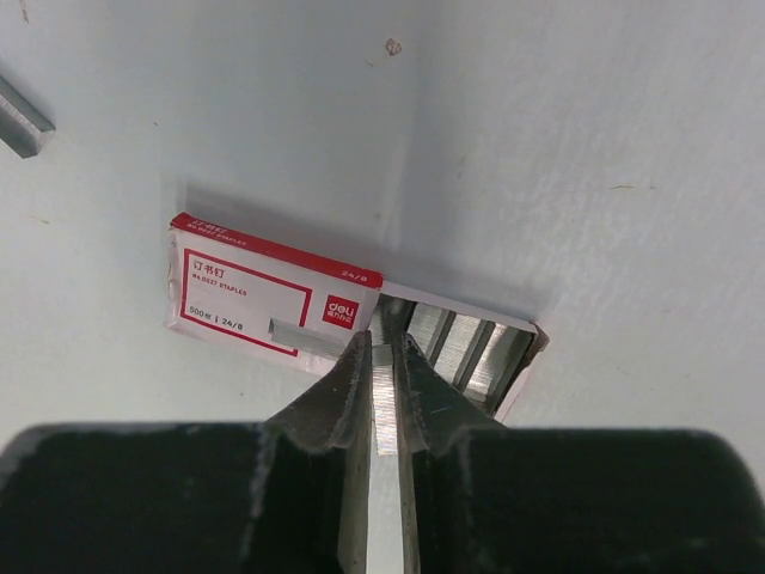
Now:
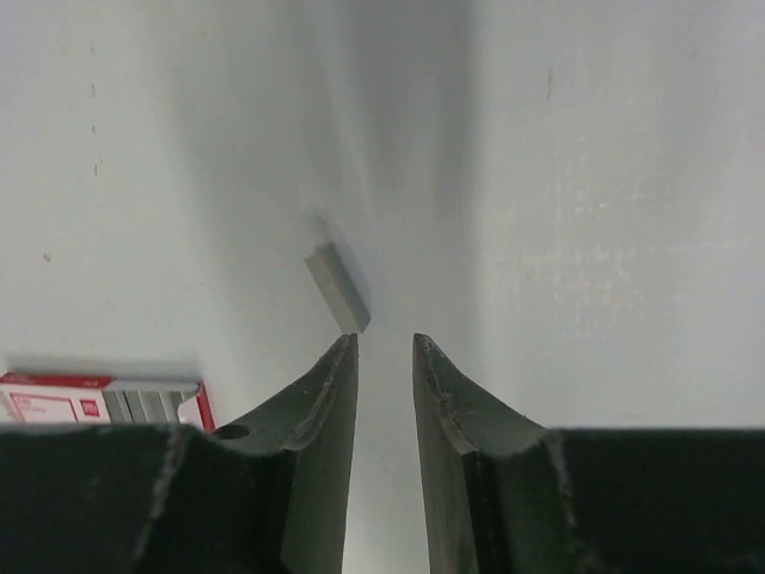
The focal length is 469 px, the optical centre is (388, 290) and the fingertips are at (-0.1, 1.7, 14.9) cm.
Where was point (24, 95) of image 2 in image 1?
out of view
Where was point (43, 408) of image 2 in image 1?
[240, 289]
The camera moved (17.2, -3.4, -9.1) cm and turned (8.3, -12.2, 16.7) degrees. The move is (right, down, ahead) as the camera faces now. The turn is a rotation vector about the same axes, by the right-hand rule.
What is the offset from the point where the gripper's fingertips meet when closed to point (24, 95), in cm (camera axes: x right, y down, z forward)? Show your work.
Same point in image 1: out of view, so can't triangulate
Estimated depth ≈ 18.9 cm
Right of the camera ≈ -14.9 cm
Down from the camera ≈ -8.0 cm
Offset = (right, down, depth) − fingertips = (-14.9, -8.0, 18.9) − (-0.1, 1.7, 14.9) = (-14.8, -9.7, 4.0) cm
Between the fingers? no
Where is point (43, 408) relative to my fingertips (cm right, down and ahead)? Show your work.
Same point in image 1: (240, 289)
Lens distortion: small
With the camera's turn undone = (240, 289) rotated by (-8.3, 12.2, -16.7) degrees = (357, 383)
Disparity in x = 357 − 43 = 314 px
Pixels from centre = 357 − 388 = -31 px
Depth = (focal length × move right − pixels from centre × move ahead) / disparity = (469 × 17.2 − (-31) × (-9.1)) / 314 = (8066.8 − 282.1) / 314 = 7784.7 / 314 = 24.8 cm
Right of the camera ≈ -18.5 cm
Down from the camera ≈ 6.3 cm
Offset = (right, down, depth) − fingertips = (-18.5, 6.3, 24.8) − (-0.1, 1.7, 14.9) = (-18.4, 4.6, 9.9) cm
Between the fingers? no
